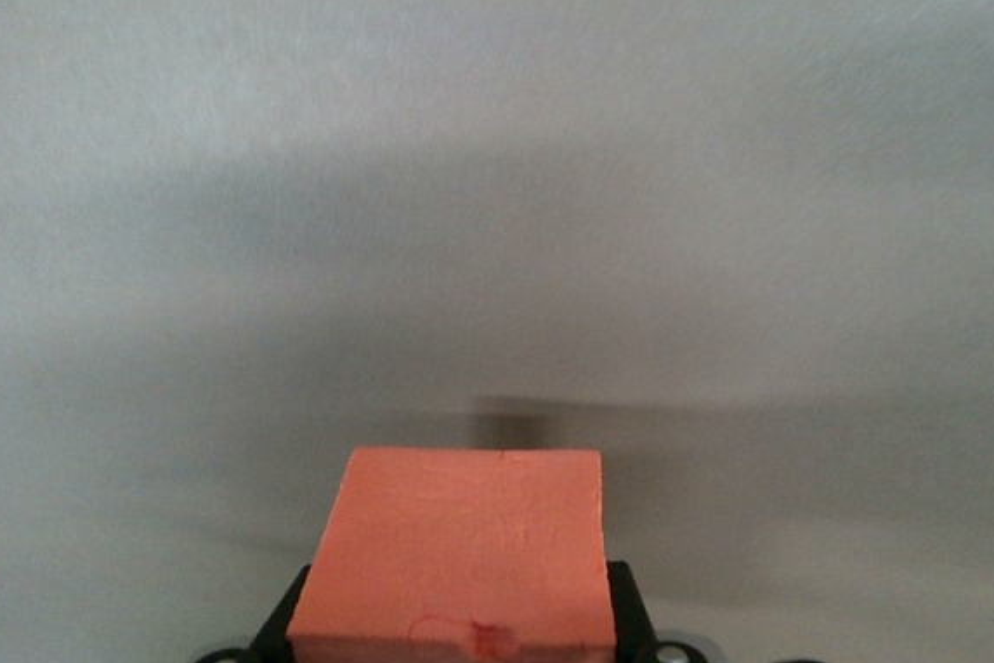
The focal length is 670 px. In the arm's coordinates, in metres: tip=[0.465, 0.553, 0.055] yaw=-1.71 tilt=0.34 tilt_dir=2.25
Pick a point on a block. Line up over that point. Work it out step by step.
Block: pixel (453, 561)
Spot straight below the gripper: (466, 590)
Gap right in the picture ~ 0.004 m
Gap up in the picture ~ 0.025 m
Picture right, in the arm's axes = (cos(yaw), sin(yaw)) = (cos(-1.71), sin(-1.71)) = (-0.139, -0.990)
Picture up, in the arm's axes = (-sin(yaw), cos(yaw)) = (0.990, -0.139)
Move = gap right * picture right + gap up * picture up = 0.004 * (-0.139, -0.990) + 0.025 * (0.990, -0.139) = (0.024, -0.007) m
Target = tip + move = (0.465, 0.553) + (0.024, -0.007) = (0.489, 0.546) m
Distance to move = sqrt(0.024**2 + (-0.007)**2) = 0.025 m
Already lined up (within 0.02 m)? 0.025 >= 0.02, so no
